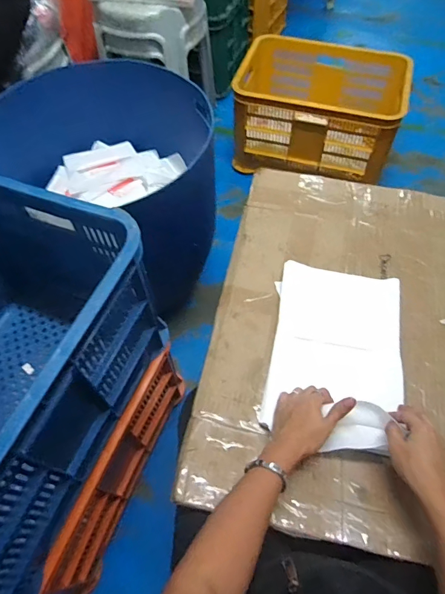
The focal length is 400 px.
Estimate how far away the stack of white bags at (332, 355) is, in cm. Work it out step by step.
Edge pixels: (330, 271), (330, 452)
Physical size ≈ 29.4 cm
Size in the image = 452 - 271 = 181 px
Distance = focal length * physical size / size in the image = 400 * 29.4 / 181 = 65.0 cm
